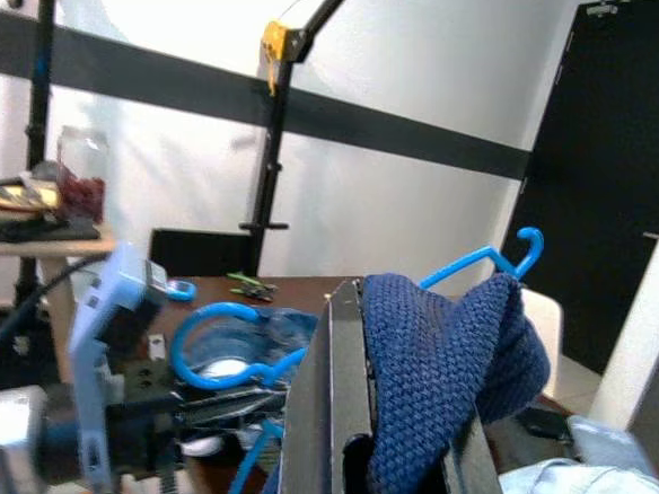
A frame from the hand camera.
Q: Need depth of point 291,393 from the camera.
1) 4 cm
2) 8 cm
A: 2
Q: distance from camera to point 409,472?
1) 13 cm
2) 6 cm
A: 2
Q: Tell me the distance from the camera to point 77,465.
1) 24 cm
2) 51 cm
A: 1
Q: Estimate depth: point 343,407.
1) 7 cm
2) 5 cm
3) 10 cm
4) 14 cm
A: 1
Q: From the viewpoint of this shot, is point 292,449 under 10 cm away?
1) No
2) Yes
A: 2
Q: Estimate the distance from the camera to point 442,353.
1) 4 cm
2) 7 cm
A: 2
